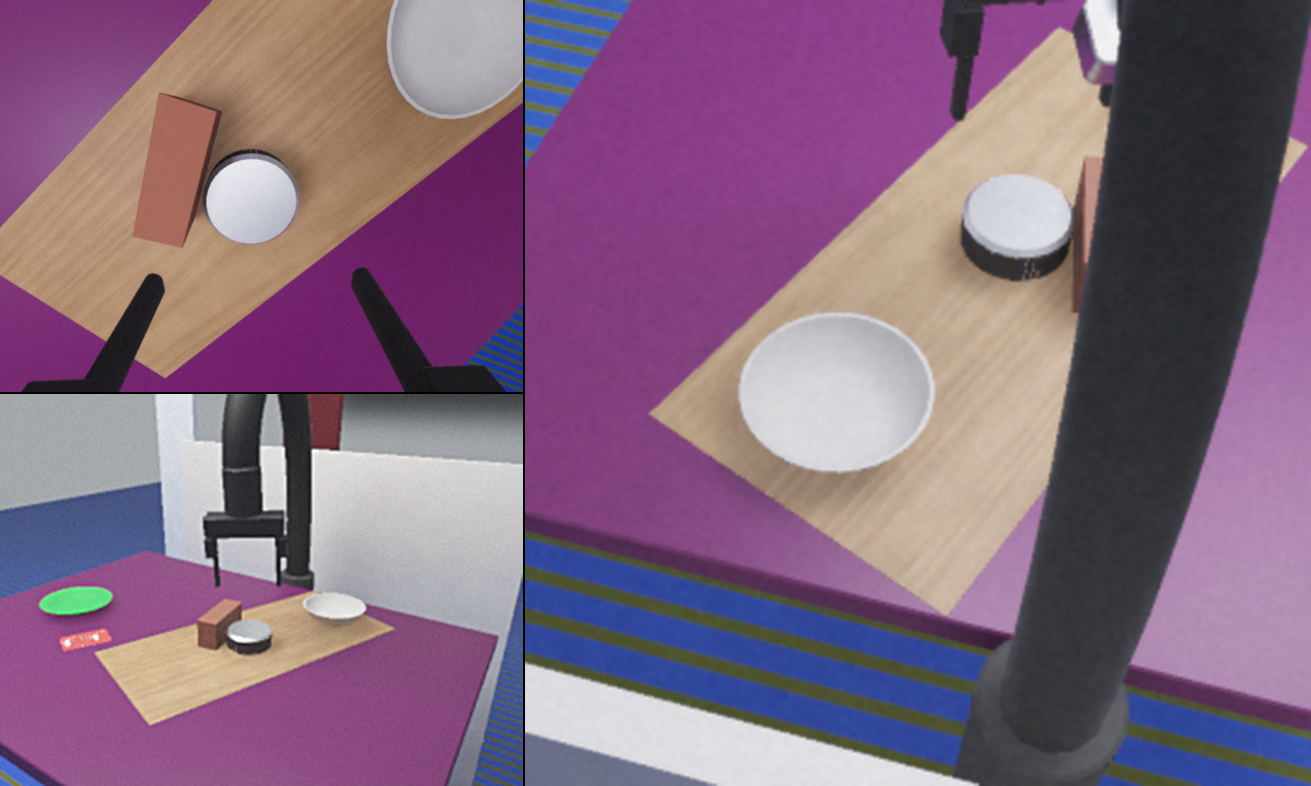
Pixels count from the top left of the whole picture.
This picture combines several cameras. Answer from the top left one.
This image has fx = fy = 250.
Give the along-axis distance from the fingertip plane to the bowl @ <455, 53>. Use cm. 13.6
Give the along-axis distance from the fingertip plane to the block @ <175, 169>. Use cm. 6.9
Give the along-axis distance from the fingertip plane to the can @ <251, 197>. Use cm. 9.1
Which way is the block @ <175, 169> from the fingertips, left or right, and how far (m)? 0.059 to the left
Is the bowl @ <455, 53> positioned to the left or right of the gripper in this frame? right
